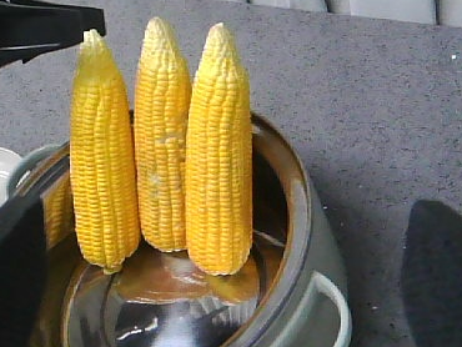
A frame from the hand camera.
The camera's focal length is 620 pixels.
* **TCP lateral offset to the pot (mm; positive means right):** -51
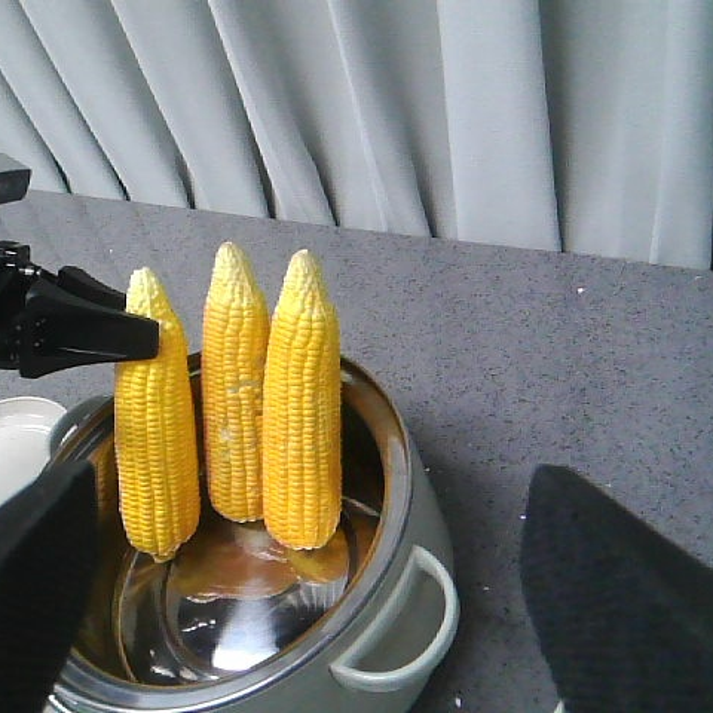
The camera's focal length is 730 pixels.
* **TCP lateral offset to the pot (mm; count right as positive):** +24
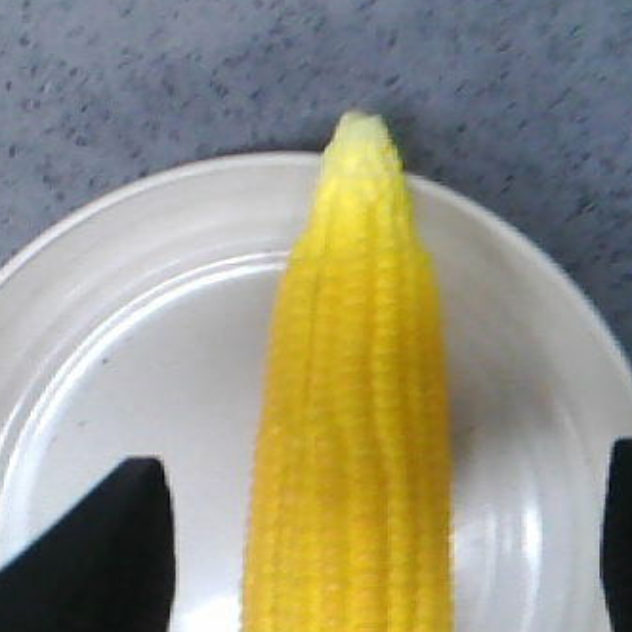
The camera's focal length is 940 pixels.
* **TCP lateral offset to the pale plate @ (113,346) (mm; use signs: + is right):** -72
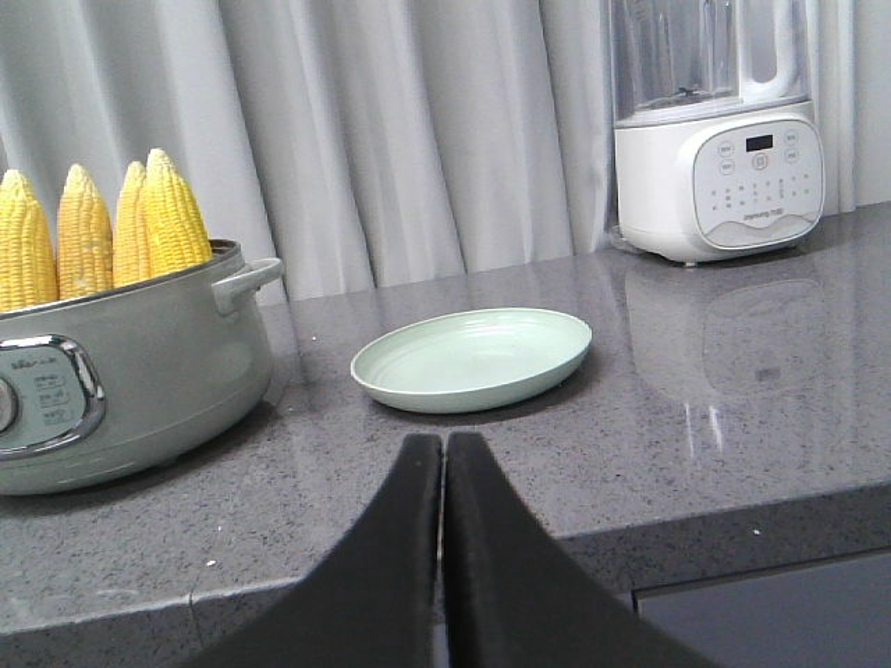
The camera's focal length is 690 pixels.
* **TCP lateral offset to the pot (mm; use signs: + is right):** -207
